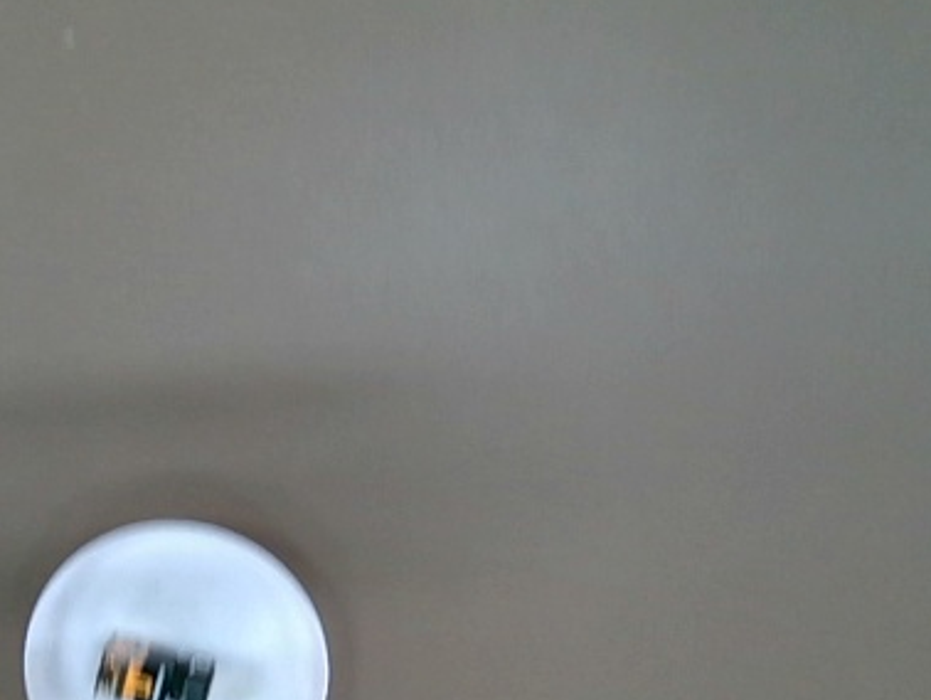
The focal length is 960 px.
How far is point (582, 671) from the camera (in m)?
0.602
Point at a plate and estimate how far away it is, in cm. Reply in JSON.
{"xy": [67, 607], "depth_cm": 58.1}
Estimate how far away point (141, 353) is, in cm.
55.8
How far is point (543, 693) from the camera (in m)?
0.604
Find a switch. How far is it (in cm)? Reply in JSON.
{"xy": [151, 674], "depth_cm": 56.3}
